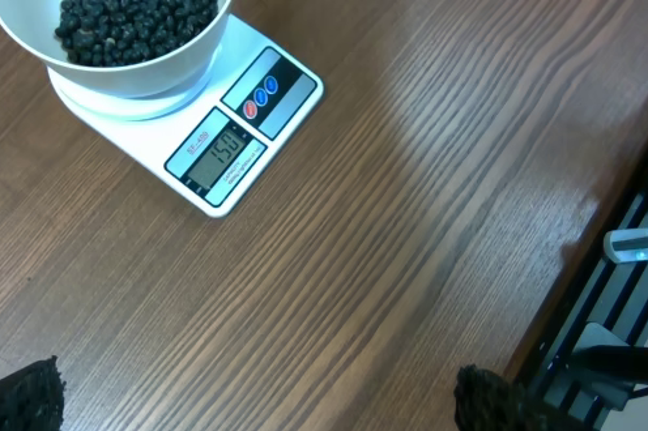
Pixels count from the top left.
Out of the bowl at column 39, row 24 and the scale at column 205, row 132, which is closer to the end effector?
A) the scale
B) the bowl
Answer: A)
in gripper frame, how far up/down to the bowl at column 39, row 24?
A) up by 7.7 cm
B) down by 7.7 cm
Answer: A)
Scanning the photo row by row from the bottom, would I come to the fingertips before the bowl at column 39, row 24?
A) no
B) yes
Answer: B)
